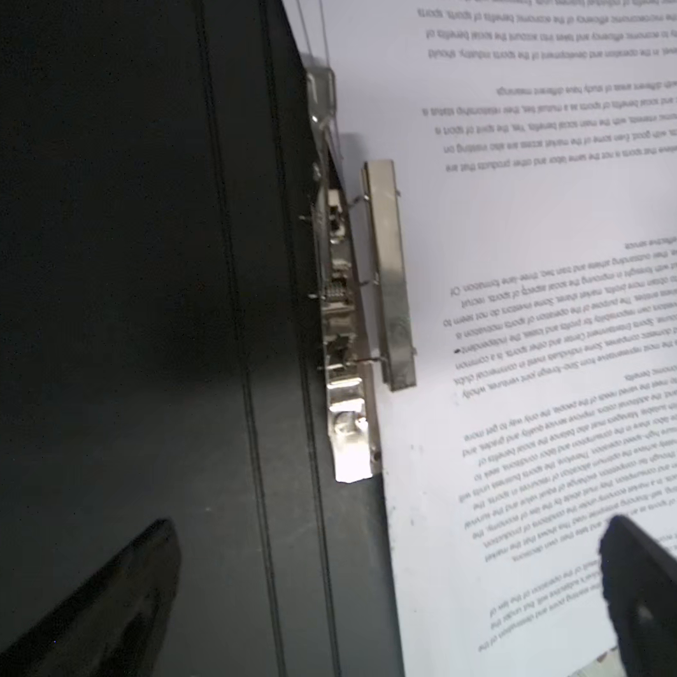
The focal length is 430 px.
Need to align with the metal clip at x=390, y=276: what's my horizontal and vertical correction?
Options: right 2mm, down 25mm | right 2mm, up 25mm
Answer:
right 2mm, up 25mm
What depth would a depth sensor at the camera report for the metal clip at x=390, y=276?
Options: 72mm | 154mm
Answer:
154mm
